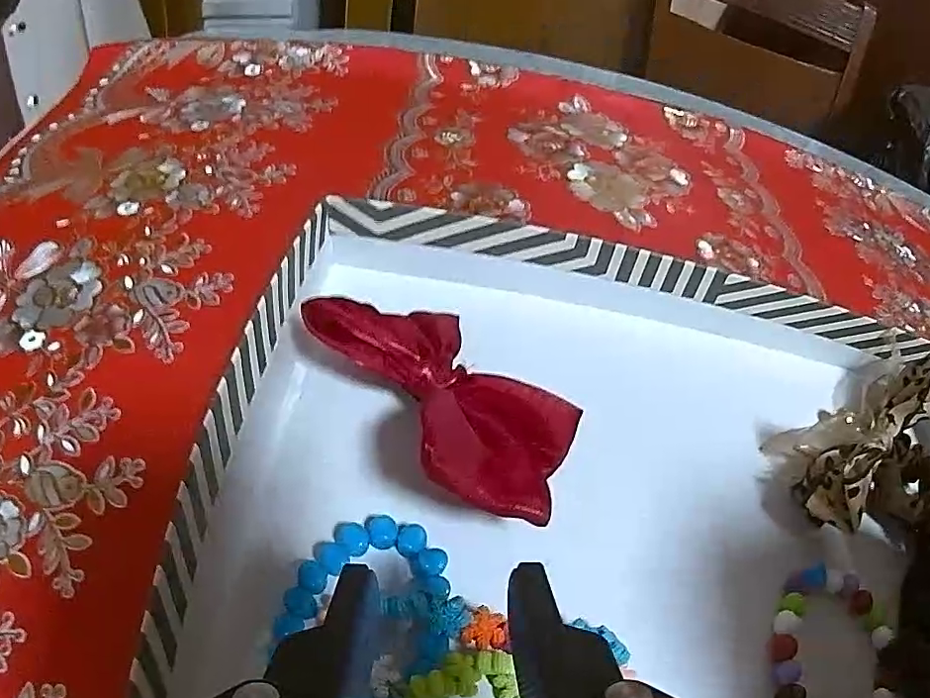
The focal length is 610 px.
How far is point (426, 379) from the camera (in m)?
0.206
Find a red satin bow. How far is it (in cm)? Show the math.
Pixel: (497, 437)
Endpoints: (312, 299), (548, 476)
Span in pixels = √((548 − 312)² + (476 − 299)²) = 295 px
Real span ≈ 10.1 cm
Depth = focal length × real span / span in pixels = 610 × 10.1 / 295 = 20.9 cm
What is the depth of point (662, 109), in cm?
44.3
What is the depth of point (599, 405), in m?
0.237
